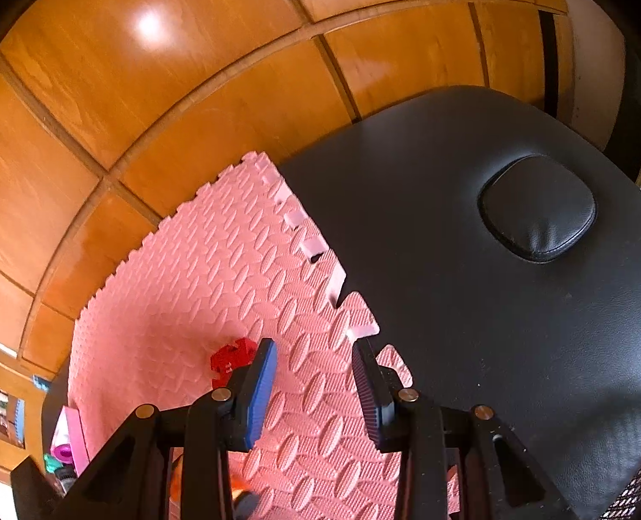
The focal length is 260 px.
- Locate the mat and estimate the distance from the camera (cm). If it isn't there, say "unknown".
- (218, 277), 24.8cm
